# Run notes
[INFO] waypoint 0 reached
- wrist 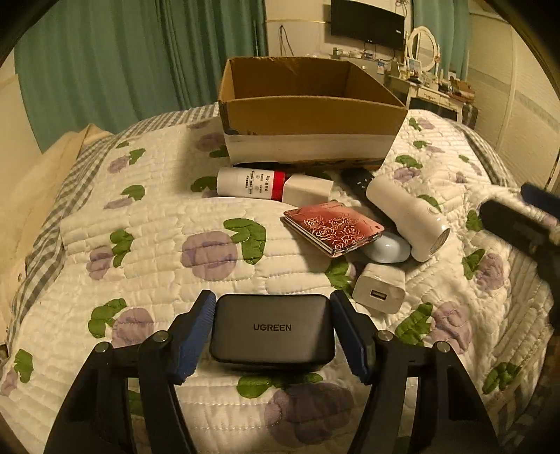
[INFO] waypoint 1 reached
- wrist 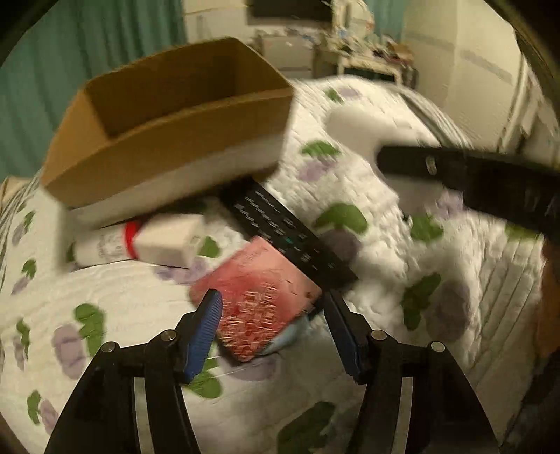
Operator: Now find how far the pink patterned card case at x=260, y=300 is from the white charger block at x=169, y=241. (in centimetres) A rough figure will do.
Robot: approx. 9 cm
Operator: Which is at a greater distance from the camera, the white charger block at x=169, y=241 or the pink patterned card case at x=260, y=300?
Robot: the white charger block
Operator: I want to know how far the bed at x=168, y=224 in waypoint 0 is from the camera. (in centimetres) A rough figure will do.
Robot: approx. 19 cm
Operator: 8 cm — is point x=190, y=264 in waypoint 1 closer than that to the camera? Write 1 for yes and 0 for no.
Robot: 0
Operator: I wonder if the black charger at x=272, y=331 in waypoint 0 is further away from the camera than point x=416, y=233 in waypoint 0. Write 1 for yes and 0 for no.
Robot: 0
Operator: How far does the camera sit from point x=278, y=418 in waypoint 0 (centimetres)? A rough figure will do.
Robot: approx. 9 cm
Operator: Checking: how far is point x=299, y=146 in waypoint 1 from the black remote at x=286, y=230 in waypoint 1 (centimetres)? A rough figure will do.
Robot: approx. 13 cm
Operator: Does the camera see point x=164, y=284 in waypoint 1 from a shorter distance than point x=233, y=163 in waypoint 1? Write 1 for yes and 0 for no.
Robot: 1
